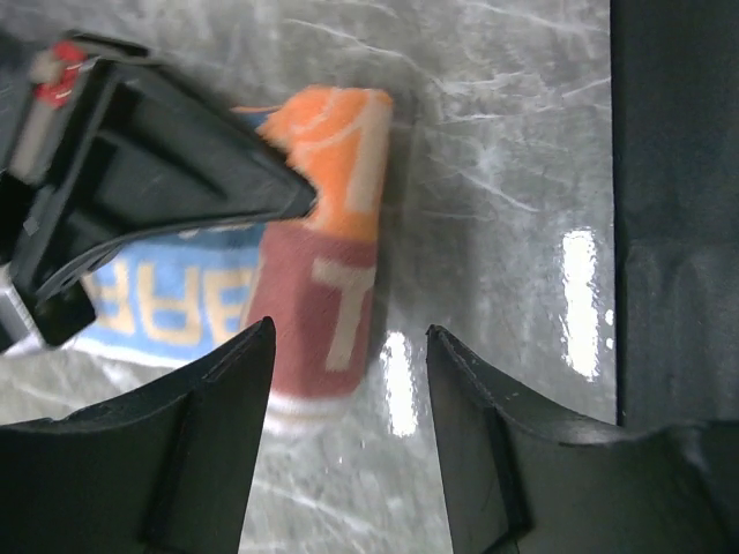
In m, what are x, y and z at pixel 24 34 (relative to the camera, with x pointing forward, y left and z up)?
(0.238, 0.183, 0.131)

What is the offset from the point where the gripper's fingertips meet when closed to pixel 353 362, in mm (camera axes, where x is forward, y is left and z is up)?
(34, 0, -16)

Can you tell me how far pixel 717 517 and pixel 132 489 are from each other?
0.07m

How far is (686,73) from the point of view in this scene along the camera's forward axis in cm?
16.8

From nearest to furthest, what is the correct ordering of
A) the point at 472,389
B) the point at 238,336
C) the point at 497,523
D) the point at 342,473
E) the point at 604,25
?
the point at 497,523
the point at 472,389
the point at 238,336
the point at 604,25
the point at 342,473

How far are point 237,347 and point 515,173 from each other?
0.14 m

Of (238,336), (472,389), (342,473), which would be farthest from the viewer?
(342,473)

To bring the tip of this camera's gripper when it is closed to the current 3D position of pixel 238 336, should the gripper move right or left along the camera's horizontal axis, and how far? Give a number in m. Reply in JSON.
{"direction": "left", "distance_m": 0.031}

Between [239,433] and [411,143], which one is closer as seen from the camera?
[239,433]

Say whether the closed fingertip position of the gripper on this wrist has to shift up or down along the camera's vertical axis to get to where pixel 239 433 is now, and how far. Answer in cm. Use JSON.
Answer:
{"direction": "down", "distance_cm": 2.0}

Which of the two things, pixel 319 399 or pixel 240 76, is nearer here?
pixel 319 399

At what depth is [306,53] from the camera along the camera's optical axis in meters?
0.20

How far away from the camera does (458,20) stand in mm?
187

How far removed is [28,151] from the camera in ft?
0.49

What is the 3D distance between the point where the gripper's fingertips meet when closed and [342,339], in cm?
3.0

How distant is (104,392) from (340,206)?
0.20 m

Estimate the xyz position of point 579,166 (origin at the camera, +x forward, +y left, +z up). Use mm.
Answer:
(184, -87, 46)

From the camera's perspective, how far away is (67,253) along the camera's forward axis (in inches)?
7.15

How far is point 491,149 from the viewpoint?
192 mm

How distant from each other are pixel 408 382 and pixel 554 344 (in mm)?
69

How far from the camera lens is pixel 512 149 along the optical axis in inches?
7.47

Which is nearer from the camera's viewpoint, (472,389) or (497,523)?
(497,523)

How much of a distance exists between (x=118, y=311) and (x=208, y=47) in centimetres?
14.6

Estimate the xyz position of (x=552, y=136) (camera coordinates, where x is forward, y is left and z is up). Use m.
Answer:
(0.185, -0.076, 0.059)

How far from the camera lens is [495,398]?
8.6cm

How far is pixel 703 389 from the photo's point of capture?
183 mm

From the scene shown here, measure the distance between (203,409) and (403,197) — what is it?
0.463 feet
